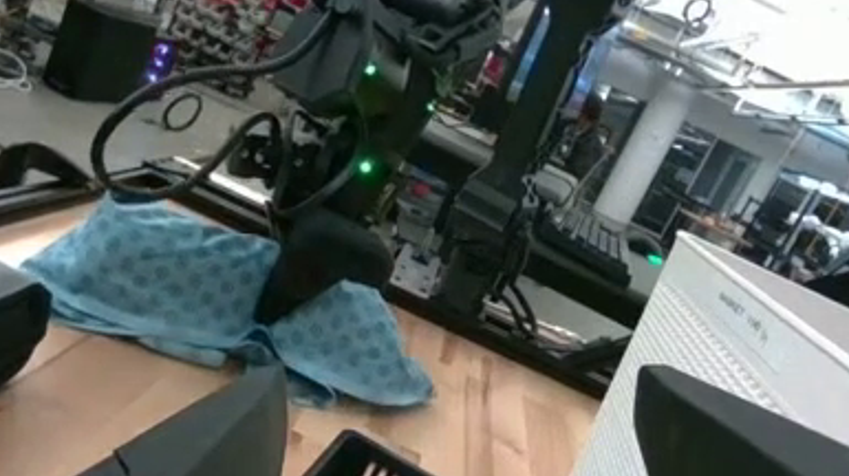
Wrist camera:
Input: Along the approach axis only, how far from the fingertips to the cloth near (168,272)?
Output: Something like 352 mm.
Input: how far left or right do the fingers have to go to be in line with the cloth near (168,272)
Output: Maybe 169 mm to the left.
